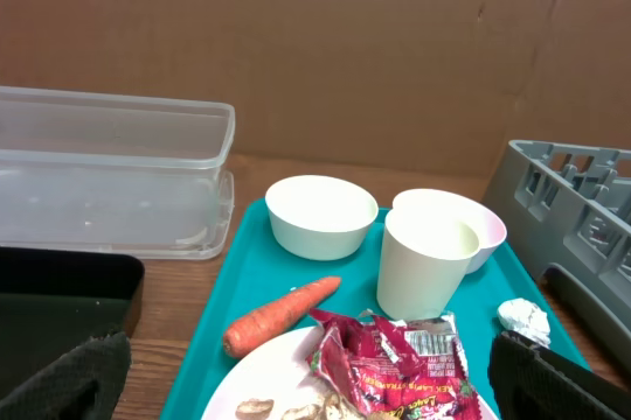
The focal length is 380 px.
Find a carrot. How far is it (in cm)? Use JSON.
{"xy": [277, 315], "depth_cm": 28.6}
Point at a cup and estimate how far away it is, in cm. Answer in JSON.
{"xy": [430, 240], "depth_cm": 33.7}
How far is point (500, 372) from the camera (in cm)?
9.1
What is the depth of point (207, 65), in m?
0.548
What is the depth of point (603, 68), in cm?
55.4
